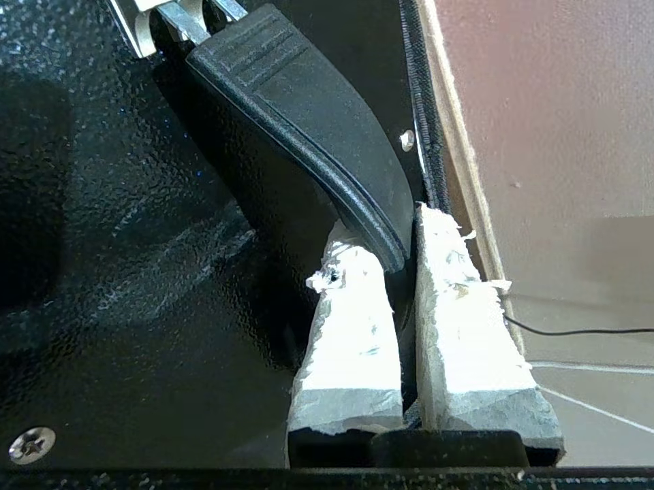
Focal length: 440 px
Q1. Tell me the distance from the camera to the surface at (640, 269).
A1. 34.4 cm

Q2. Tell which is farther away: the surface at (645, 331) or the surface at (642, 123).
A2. the surface at (645, 331)

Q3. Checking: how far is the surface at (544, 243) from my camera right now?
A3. 39.5 cm

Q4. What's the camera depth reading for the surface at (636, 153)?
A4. 29.3 cm

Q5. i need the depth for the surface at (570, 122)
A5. 31.3 cm

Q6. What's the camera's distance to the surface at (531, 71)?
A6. 31.0 cm

